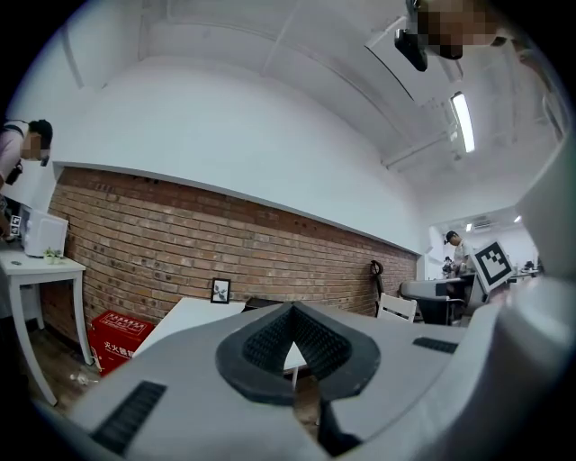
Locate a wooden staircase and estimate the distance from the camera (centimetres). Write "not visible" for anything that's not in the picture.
not visible
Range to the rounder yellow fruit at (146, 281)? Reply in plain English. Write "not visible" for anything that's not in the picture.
not visible
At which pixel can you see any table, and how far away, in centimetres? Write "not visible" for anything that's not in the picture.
(188, 318), 43.9 centimeters
